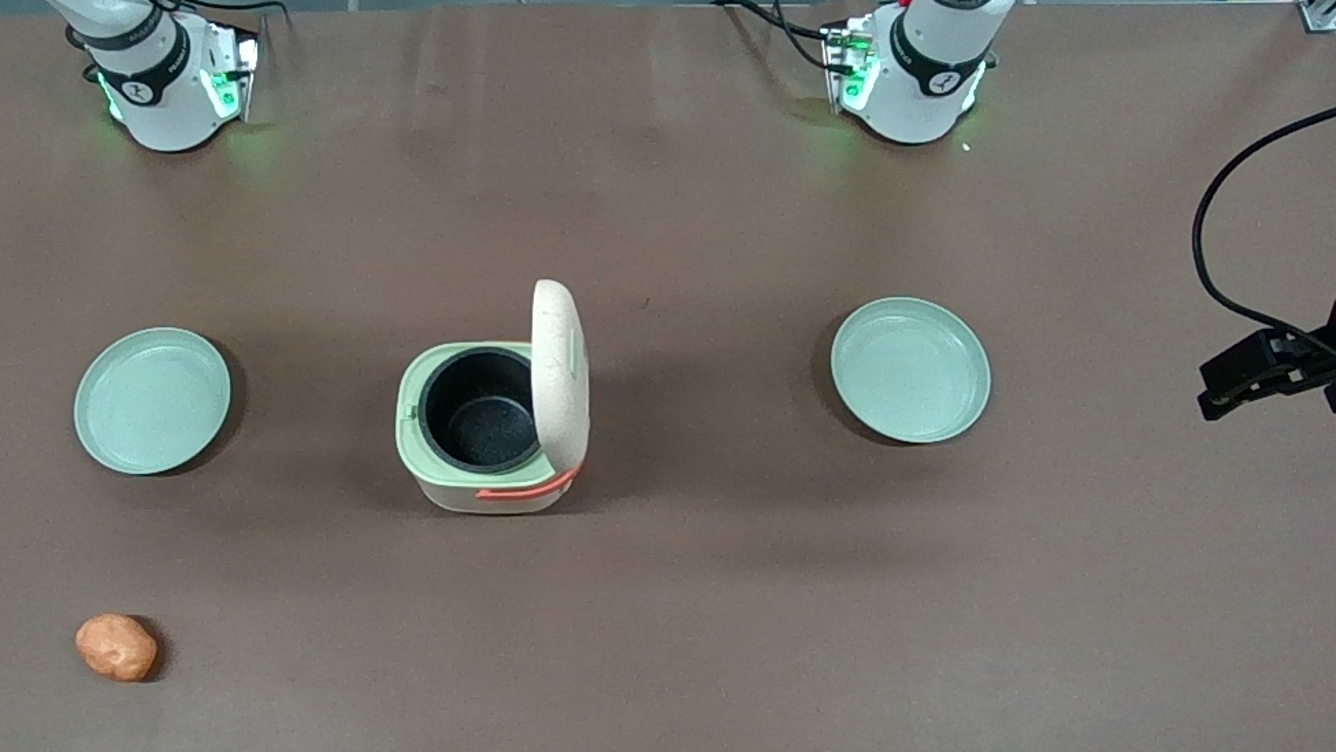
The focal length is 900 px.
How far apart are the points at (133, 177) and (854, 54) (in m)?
1.03
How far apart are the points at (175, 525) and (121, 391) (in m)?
0.20
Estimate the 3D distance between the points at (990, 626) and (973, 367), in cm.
32.1
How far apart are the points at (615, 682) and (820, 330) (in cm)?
51.9
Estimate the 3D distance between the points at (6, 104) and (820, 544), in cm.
130.4
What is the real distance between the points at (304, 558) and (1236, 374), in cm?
91.0
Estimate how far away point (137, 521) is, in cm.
110.6
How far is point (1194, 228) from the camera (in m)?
1.22
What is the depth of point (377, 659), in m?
1.04
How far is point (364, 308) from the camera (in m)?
1.20
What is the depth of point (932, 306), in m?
1.17
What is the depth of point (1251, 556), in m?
1.06
